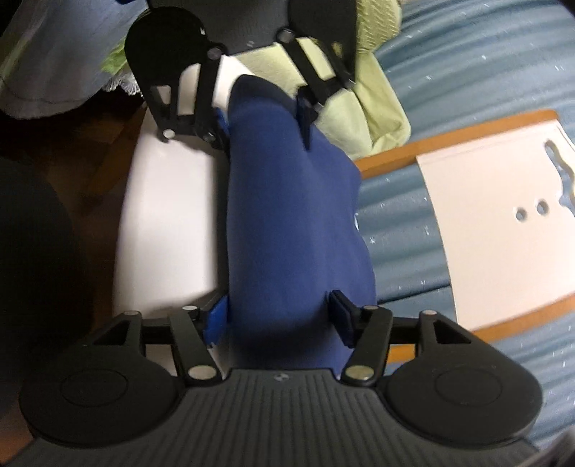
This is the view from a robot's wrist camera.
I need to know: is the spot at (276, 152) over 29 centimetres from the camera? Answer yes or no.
No
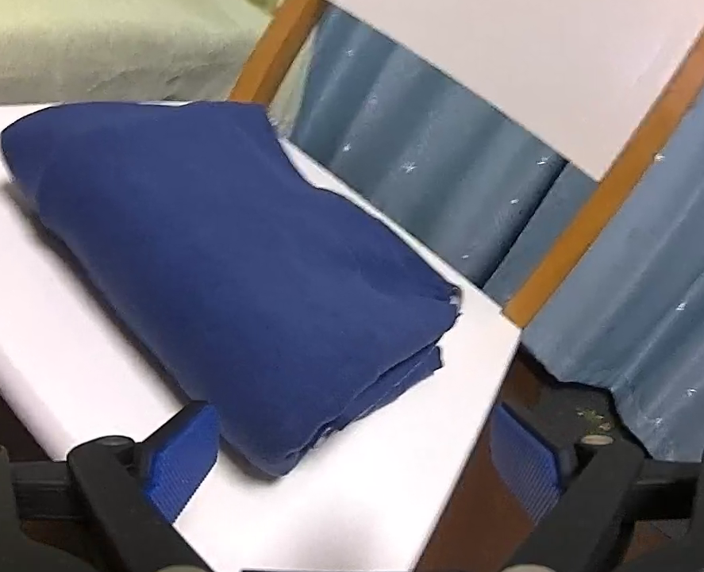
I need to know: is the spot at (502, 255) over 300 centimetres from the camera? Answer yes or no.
No
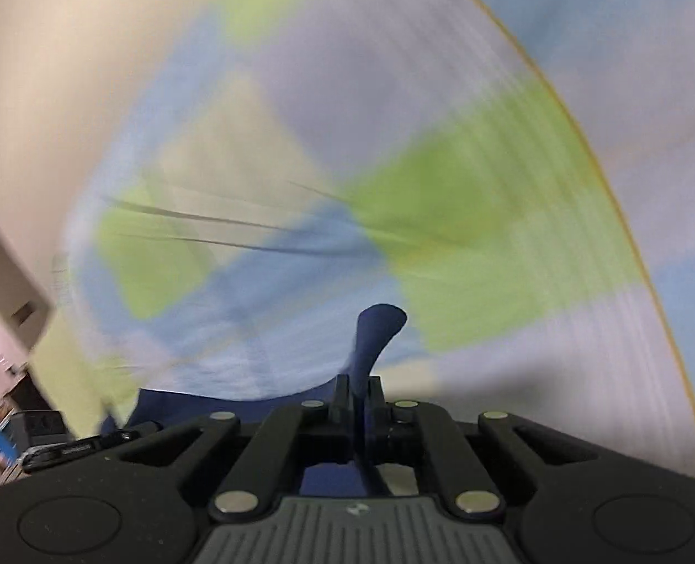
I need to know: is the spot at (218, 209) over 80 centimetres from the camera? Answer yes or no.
No
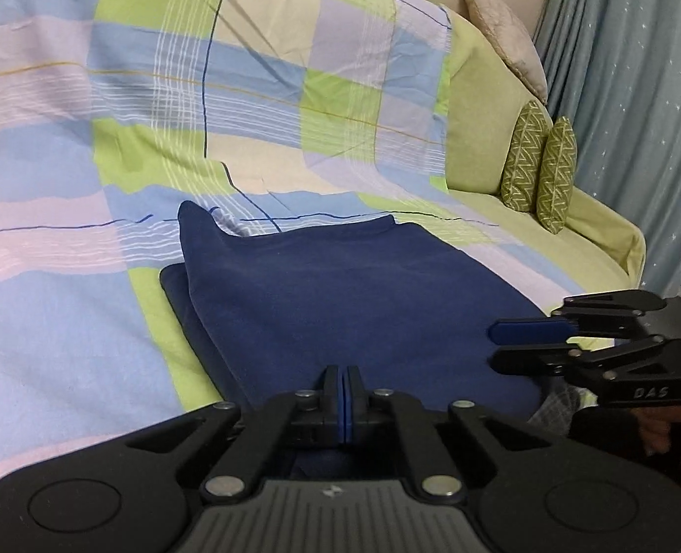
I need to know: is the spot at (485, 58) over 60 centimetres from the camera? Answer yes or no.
Yes
